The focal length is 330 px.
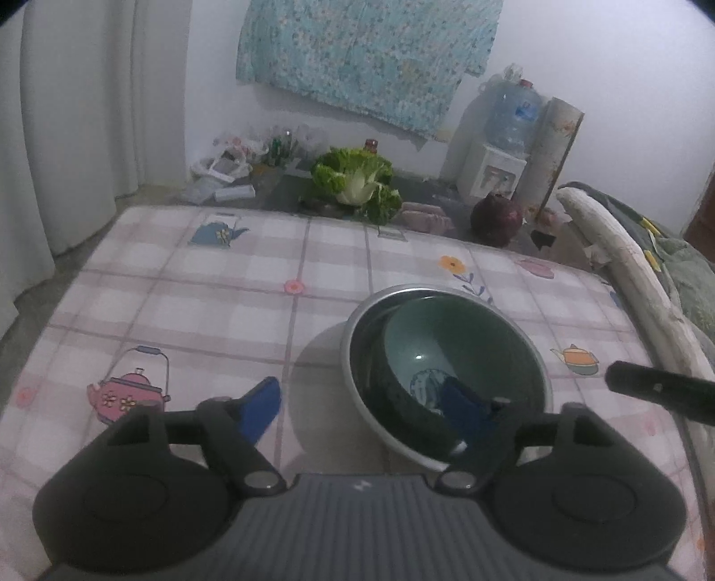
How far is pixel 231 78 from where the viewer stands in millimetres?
1475

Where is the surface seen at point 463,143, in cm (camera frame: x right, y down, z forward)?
(61.9, -96.9, 176.3)

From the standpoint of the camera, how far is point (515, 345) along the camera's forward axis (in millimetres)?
250

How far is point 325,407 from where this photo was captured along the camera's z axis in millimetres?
238

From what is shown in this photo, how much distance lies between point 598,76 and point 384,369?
232.4cm

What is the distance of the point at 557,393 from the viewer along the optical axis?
11.26 inches

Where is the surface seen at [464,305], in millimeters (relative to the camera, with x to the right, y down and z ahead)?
(85, 0, 263)

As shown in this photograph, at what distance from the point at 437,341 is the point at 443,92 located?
1.841 metres

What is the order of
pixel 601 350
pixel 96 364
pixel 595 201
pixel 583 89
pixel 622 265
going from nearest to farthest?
1. pixel 96 364
2. pixel 601 350
3. pixel 622 265
4. pixel 595 201
5. pixel 583 89

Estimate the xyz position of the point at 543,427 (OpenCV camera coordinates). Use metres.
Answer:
(0.051, 0.034, 0.079)

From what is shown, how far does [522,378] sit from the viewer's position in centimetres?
23.8

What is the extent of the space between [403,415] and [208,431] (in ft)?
0.455

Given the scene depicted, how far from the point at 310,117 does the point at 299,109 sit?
0.088 m

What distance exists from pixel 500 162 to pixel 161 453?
1918 millimetres

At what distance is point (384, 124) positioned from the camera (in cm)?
174.3

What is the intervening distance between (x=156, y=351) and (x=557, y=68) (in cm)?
222.4

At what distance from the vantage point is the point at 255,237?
0.367 meters

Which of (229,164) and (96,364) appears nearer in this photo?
(96,364)

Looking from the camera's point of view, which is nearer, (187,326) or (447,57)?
(187,326)

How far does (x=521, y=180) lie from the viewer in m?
1.762

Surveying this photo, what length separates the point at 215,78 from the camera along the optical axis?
1298 mm

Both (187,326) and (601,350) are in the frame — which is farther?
(601,350)

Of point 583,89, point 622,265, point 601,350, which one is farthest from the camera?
point 583,89
